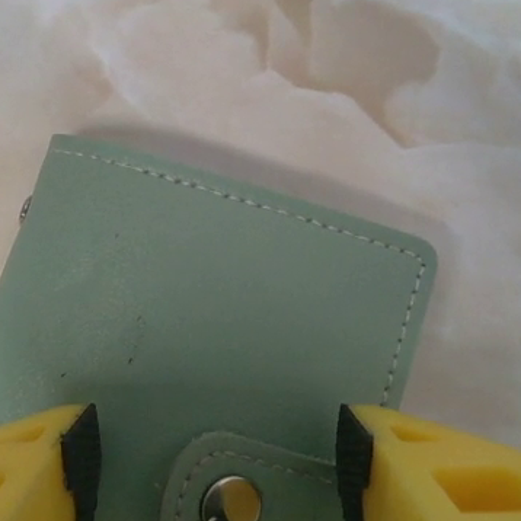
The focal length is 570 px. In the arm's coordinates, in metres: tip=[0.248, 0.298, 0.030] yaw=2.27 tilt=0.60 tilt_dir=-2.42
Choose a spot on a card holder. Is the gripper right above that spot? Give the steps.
Card holder: pixel (201, 313)
Where the gripper would land: (219, 425)
Offset right in the picture ≈ -0.003 m
Offset up in the picture ≈ 0.018 m
Picture right, in the arm's axes = (cos(yaw), sin(yaw)) = (cos(2.27), sin(2.27)) = (-0.644, 0.765)
Picture up, in the arm's axes = (-sin(yaw), cos(yaw)) = (-0.765, -0.644)
Move = offset right × picture right + offset up × picture up = -0.003 × (-0.644, 0.765) + 0.018 × (-0.765, -0.644) = (-0.012, -0.014) m
Goal = tip + move = (0.248, 0.298) + (-0.012, -0.014) = (0.236, 0.284) m
Length of the move = √((-0.012)² + (-0.014)²) = 0.018 m
Lined up (within 0.02 m)? 0.018 < 0.02, so yes
